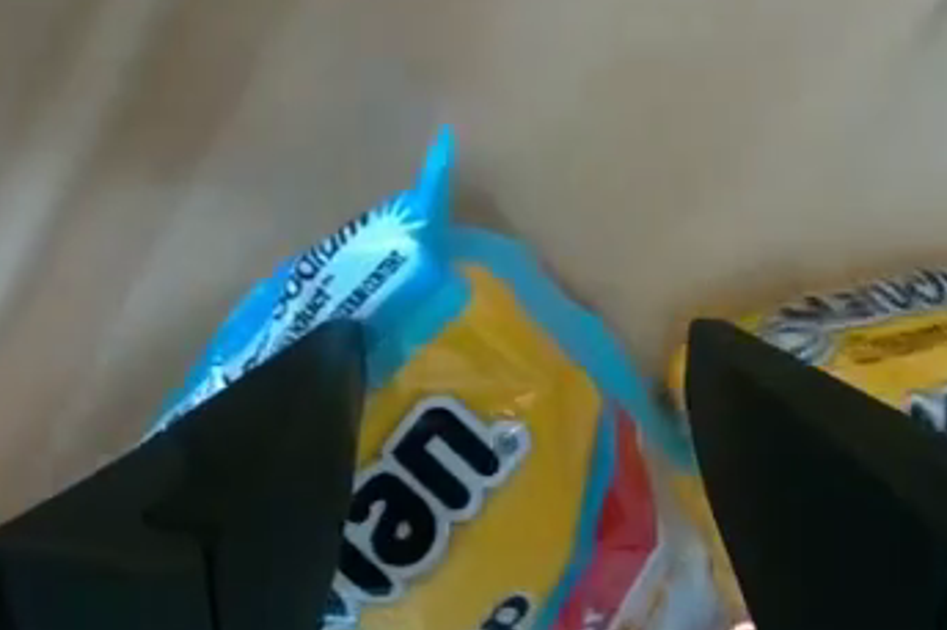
Question: Hey, is the packet seen at column 513, row 557 within 5 centimetres of your fingertips right now?
Answer: yes

